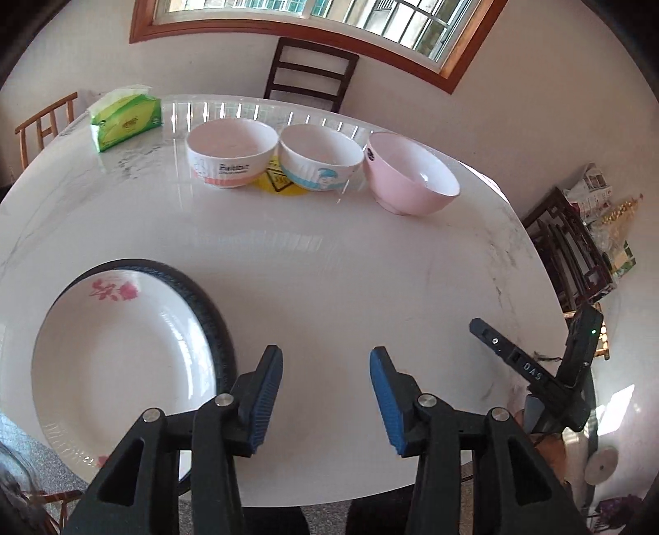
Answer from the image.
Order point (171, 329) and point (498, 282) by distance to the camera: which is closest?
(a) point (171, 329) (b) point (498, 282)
(a)
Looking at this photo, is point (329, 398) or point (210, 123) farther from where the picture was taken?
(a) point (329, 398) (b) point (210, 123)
(b)
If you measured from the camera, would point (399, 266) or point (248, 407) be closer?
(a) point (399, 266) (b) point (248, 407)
(b)
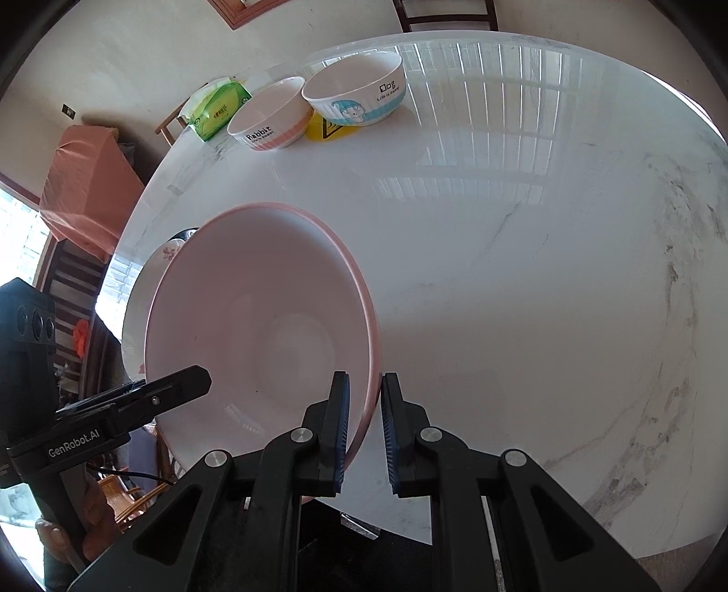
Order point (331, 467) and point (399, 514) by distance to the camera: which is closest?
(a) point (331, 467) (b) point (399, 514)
(a)
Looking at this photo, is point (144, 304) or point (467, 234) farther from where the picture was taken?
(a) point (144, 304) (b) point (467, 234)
(a)
